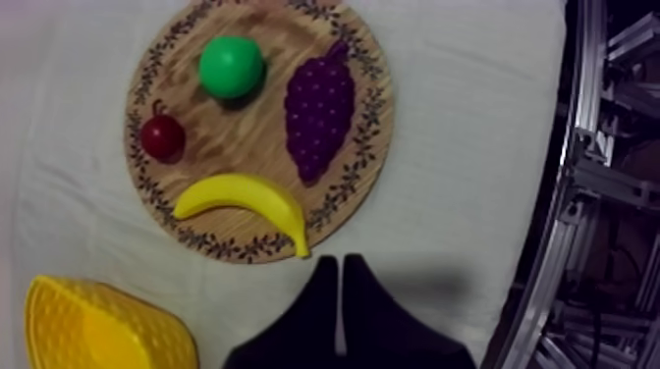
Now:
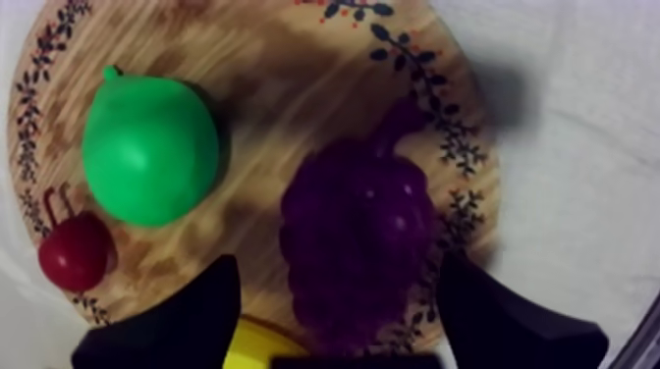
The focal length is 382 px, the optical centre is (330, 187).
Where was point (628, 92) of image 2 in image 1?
[466, 41]
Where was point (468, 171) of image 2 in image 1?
[375, 78]
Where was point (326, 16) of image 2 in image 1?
[313, 19]
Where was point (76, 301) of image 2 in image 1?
[141, 187]
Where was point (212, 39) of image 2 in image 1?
[264, 31]
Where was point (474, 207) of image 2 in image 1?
[379, 95]
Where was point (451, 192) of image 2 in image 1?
[367, 89]
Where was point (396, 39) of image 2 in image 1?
[341, 26]
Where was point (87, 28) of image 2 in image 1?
[203, 24]
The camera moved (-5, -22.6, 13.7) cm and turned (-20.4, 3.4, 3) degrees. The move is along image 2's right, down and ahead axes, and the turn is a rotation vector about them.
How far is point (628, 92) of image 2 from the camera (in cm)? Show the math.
Same point in image 1: (466, 41)
Lens distortion: too large to triangulate
Depth ≈ 15.5 cm
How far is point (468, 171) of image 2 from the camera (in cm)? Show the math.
Same point in image 1: (375, 78)
Lens distortion: too large to triangulate
Depth ≈ 17.3 cm
